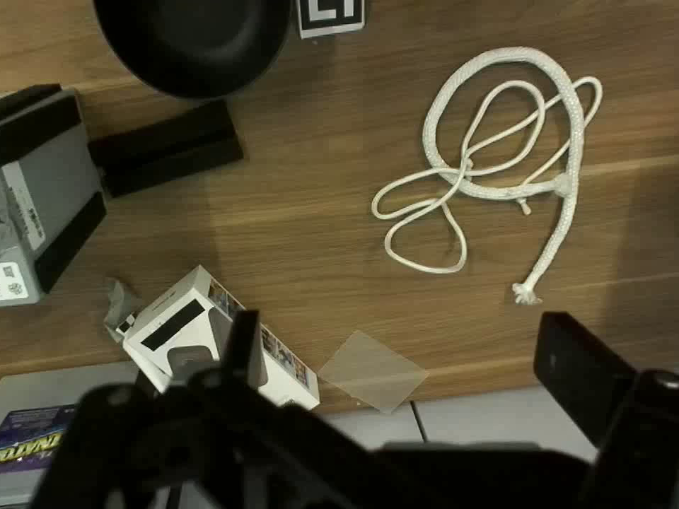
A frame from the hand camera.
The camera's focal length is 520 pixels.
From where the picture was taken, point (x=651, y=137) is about 625 millimeters away.
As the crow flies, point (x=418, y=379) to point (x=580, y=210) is 311 millimeters.
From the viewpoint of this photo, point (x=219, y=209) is 606 millimeters away.
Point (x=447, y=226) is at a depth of 646 millimeters.
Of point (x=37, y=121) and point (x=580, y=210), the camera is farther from point (x=580, y=210).
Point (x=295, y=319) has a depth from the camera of 687 millimeters.
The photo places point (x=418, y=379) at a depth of 754 millimeters.
